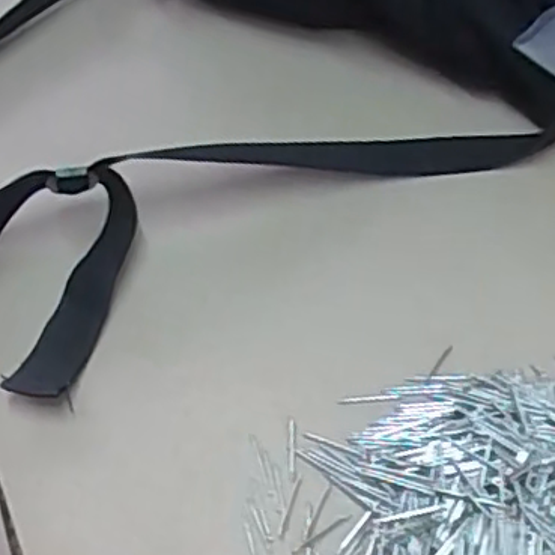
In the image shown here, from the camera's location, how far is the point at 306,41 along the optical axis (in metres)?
0.475

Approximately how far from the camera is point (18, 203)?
0.383 metres

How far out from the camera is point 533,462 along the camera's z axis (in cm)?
29.2

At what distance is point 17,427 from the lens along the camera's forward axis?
32.2 centimetres

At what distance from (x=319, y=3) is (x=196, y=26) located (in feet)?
0.256

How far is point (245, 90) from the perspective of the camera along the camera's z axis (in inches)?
19.62

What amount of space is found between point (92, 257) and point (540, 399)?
7.47 inches

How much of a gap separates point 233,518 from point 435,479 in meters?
0.070

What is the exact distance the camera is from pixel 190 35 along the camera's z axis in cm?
49.9

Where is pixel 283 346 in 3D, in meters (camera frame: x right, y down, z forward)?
(0.002, 0.028, 0.344)

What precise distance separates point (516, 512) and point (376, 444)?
0.171ft

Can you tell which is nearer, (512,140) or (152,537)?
(152,537)

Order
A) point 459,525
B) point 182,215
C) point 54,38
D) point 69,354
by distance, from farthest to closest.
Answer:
point 54,38, point 182,215, point 69,354, point 459,525

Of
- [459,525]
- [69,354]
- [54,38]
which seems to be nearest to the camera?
[459,525]

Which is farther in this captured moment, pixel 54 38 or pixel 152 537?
pixel 54 38

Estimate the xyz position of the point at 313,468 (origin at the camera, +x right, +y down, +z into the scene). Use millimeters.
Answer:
(13, 67, 303)

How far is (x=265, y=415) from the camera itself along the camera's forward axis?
1.037ft

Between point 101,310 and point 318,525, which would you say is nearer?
point 318,525

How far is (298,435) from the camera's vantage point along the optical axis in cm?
31.2

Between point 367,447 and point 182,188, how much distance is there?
150 mm

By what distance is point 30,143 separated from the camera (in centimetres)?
50.0

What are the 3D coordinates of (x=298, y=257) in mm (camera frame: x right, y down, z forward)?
(9, -9, 380)

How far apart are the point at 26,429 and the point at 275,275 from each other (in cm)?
12.3
